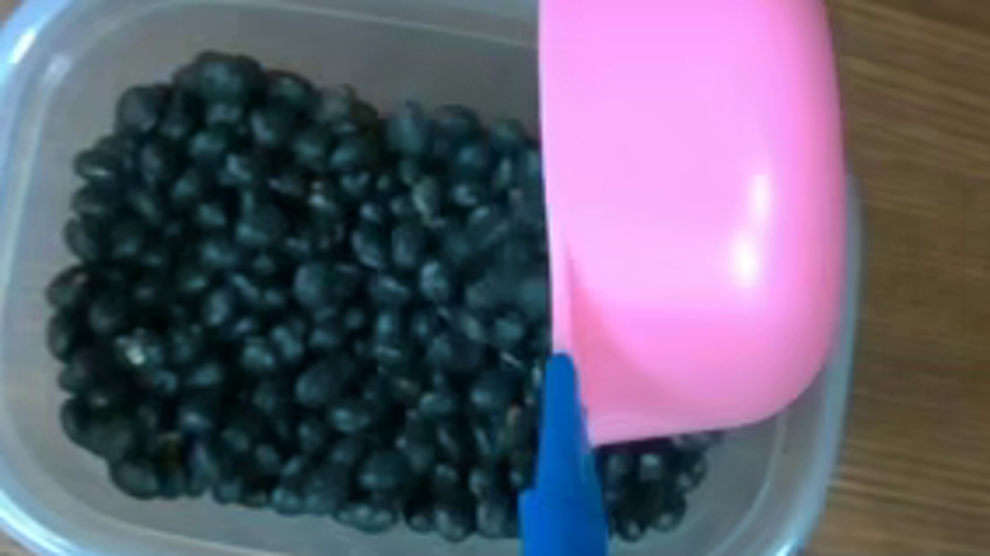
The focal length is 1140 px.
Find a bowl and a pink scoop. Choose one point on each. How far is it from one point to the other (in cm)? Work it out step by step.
Bowl: pixel (397, 22), depth ~ 20.8 cm
Pink scoop: pixel (690, 113), depth ~ 12.7 cm
Offset across the image ~ 5.8 cm
Depth offset = 20.8 - 12.7 = 8.1 cm
Straight-line distance = sqrt(offset across the image**2 + depth offset**2) = sqrt(5.8**2 + 8.1**2) = 10.0 cm
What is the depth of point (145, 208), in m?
0.221
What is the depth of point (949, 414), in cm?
29.3
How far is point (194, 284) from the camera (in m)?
0.227
